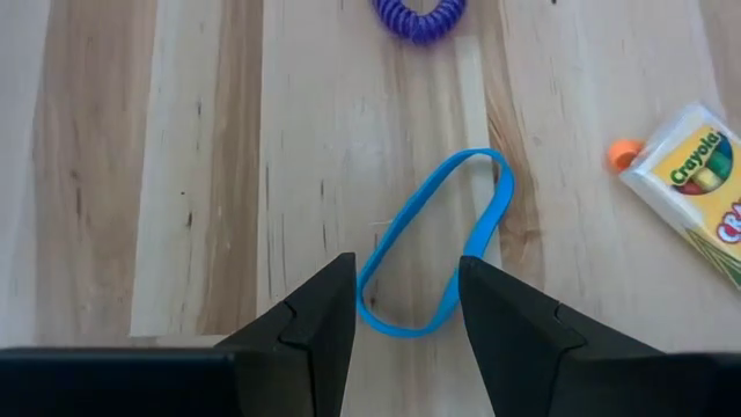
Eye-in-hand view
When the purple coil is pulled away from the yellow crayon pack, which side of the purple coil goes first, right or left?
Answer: left
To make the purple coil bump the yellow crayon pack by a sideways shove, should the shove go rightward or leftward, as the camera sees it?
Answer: rightward
